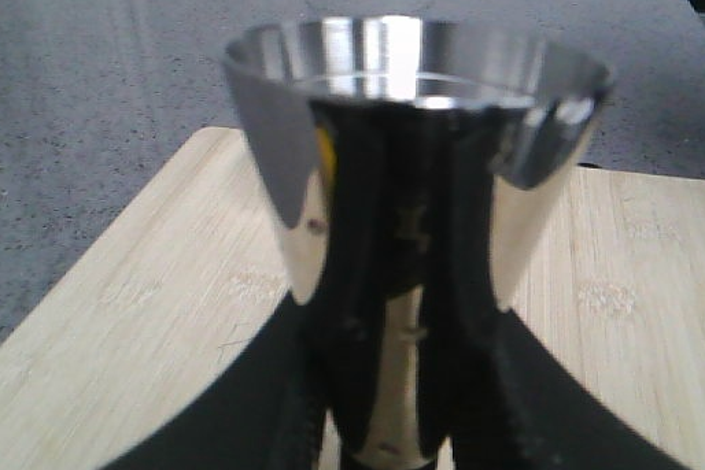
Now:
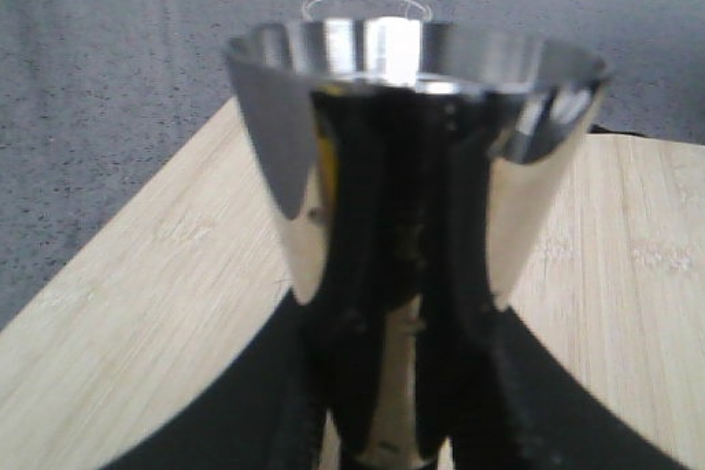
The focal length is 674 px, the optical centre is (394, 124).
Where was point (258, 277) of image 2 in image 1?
[202, 341]
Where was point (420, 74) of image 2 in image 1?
moved
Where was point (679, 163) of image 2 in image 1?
[629, 195]
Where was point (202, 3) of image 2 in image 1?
[164, 36]
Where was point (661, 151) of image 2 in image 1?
[612, 182]
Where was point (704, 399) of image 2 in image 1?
hidden
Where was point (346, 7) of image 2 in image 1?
hidden
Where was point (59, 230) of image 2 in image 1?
[8, 293]
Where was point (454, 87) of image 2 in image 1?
moved
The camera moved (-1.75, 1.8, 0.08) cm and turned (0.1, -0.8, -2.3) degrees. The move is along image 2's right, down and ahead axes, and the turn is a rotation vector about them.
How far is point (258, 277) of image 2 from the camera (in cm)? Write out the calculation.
In image 1: (202, 341)
Lens distortion: small
Without the rotation = (202, 341) rotated by (-0.1, 0.8, 2.3) degrees = (203, 334)
Parallax in y = 334 - 277 = 57 px
Pixels from centre = 334 - 124 = 210 px
Depth = (focal length * move down - pixels from centre * move ahead) / parallax = (674 * 1.8 - 210 * 0.08) / 57 = (1213.2 - 16.8) / 57 = 1196.4 / 57 = 21.0 cm
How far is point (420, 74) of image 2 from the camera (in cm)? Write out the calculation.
In image 1: it moved, so can't triangulate
Depth ≈ 10.5 cm
